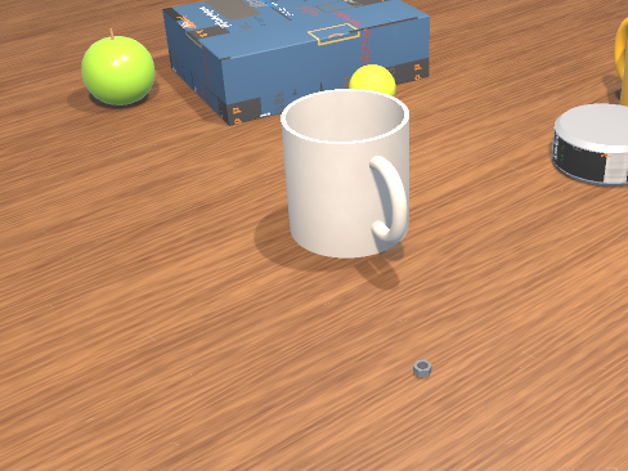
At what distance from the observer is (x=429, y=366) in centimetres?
53.8

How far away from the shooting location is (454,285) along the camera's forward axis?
0.614 meters

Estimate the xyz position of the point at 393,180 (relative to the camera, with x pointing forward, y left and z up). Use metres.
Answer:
(0.591, -0.051, 0.035)

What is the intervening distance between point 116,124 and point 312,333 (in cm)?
36.4

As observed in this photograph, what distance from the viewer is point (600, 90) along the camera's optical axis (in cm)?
86.4

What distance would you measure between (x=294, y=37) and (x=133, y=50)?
146 mm

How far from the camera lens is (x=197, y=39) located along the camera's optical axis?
851 millimetres

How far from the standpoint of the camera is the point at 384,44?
870 mm

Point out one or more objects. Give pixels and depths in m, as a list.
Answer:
- mug (346, 173): 0.612 m
- box (292, 44): 0.829 m

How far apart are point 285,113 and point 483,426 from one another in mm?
262

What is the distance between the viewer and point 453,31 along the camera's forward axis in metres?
1.014

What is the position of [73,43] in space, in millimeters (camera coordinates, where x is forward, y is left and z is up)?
(1035, 260, 209)

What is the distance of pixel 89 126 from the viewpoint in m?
0.852

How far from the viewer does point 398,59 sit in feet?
2.903
